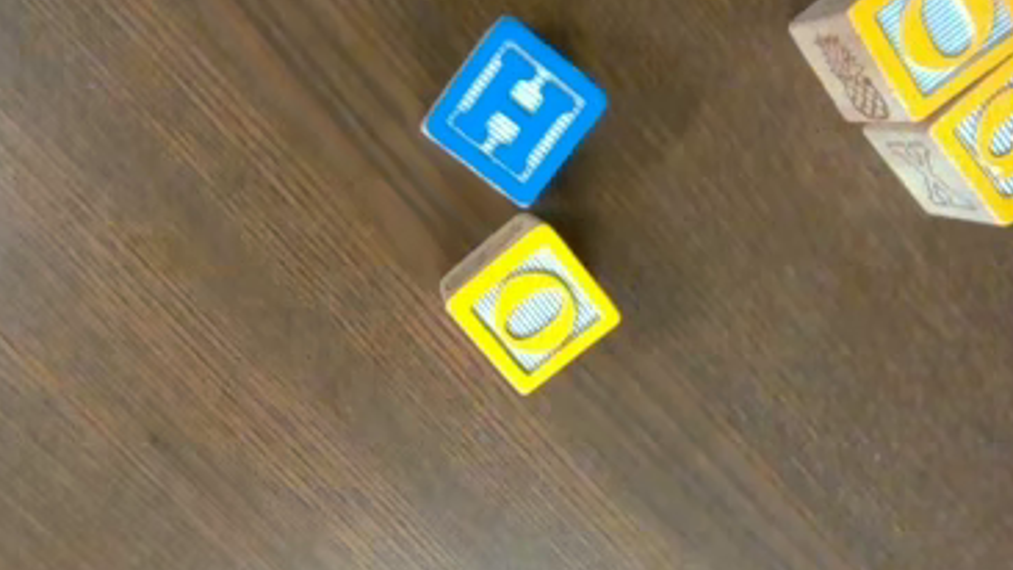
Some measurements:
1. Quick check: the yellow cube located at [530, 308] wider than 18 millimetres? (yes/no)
Yes
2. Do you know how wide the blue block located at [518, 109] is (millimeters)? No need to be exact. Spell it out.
Thirty-one millimetres
